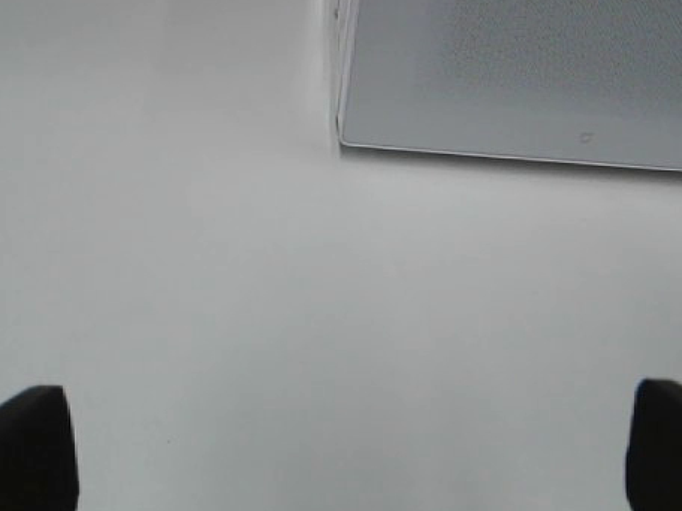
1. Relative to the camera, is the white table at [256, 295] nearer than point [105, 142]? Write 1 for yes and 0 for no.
1
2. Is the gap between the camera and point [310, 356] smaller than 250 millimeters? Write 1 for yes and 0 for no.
0
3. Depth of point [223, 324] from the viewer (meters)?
I'd estimate 0.436 meters.
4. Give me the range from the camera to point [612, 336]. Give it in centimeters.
It's about 45.0 centimeters away.
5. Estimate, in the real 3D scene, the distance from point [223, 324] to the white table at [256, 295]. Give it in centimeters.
Around 2.9 centimeters.
